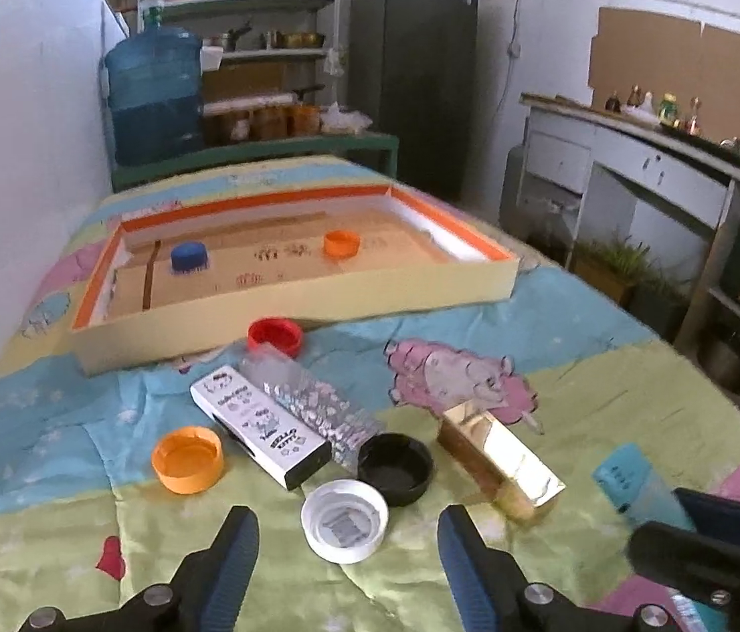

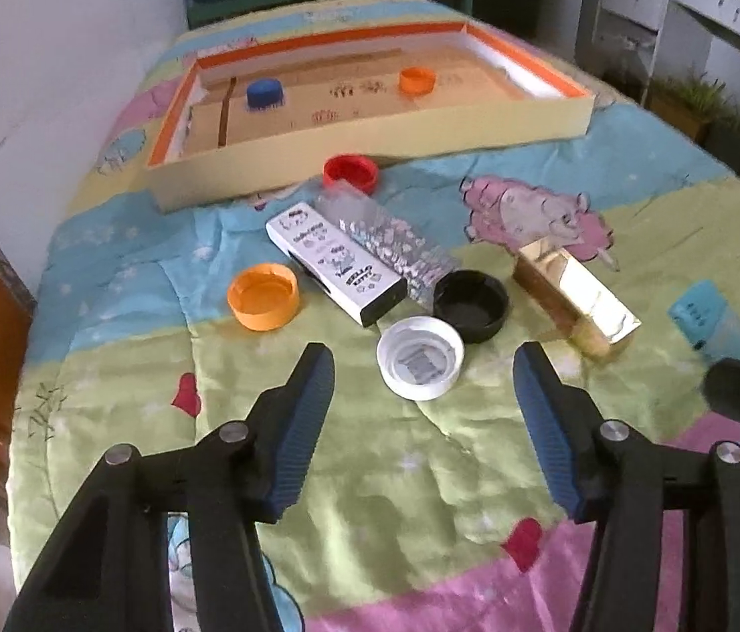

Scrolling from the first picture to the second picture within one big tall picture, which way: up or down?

Down

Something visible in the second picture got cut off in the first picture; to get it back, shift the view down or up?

Down

